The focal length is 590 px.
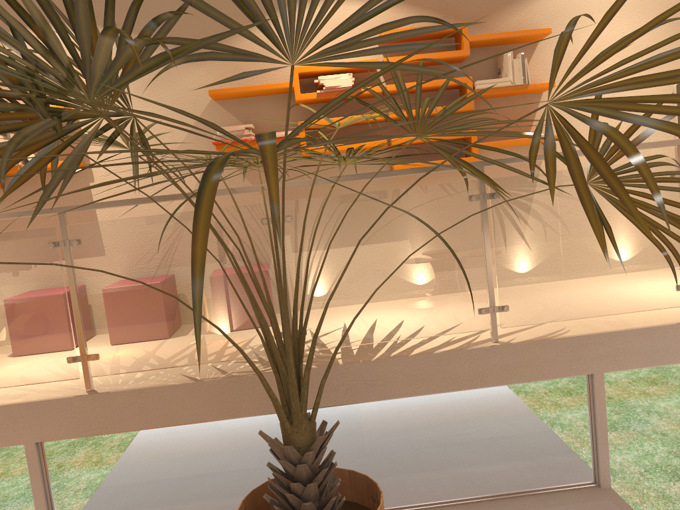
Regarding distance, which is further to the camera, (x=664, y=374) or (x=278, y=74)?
(x=278, y=74)

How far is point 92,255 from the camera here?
2.77m

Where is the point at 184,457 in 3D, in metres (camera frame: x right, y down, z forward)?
(-0.77, 0.99, 2.89)

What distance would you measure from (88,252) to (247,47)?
6.63 feet

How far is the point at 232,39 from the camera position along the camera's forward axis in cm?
408

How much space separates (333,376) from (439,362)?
0.52 meters

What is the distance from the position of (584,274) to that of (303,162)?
2090 mm

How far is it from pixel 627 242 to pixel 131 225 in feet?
7.84

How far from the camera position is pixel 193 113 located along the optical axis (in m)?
4.12

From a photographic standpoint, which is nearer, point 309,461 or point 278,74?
point 309,461

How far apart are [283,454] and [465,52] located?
9.64 ft

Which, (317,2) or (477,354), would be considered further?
(477,354)

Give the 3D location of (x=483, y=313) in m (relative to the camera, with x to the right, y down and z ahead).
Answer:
(0.70, 0.28, 2.88)

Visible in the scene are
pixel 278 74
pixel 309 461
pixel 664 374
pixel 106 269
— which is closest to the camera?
pixel 309 461

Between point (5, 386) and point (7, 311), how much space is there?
365 millimetres

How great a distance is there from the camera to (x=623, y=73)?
145 cm

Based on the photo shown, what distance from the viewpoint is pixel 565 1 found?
164 inches

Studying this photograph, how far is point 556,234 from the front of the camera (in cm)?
287

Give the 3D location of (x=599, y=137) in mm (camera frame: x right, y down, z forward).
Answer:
(1043, -473, 2362)

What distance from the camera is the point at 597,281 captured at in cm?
290

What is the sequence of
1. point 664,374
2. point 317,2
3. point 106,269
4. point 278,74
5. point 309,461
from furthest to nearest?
point 278,74 → point 664,374 → point 106,269 → point 309,461 → point 317,2

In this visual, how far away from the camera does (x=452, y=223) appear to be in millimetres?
2836

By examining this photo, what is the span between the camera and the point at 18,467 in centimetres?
286
